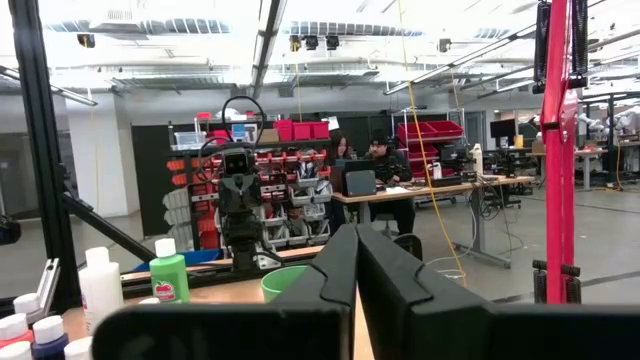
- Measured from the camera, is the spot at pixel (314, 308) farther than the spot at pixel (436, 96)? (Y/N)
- N
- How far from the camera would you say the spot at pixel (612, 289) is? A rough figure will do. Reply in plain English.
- By my estimate, the spot at pixel (612, 289) is 2.2 m from the camera.
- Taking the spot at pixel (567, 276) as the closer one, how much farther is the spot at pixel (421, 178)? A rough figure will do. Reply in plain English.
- In this image, the spot at pixel (421, 178) is behind the spot at pixel (567, 276) by roughly 2.8 m.
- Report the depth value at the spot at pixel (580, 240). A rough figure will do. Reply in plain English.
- The estimated depth of the spot at pixel (580, 240) from the camera is 3.2 m.
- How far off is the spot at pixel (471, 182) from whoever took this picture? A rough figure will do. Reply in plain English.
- Measured from the camera, the spot at pixel (471, 182) is 2.7 m away.
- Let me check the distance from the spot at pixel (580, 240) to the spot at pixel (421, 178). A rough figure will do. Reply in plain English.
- Taking depth into account, the spot at pixel (580, 240) and the spot at pixel (421, 178) are 1.7 m apart.
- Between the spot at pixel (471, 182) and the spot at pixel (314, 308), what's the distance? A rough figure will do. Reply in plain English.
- As the crow flies, the spot at pixel (471, 182) to the spot at pixel (314, 308) is 3.0 m.
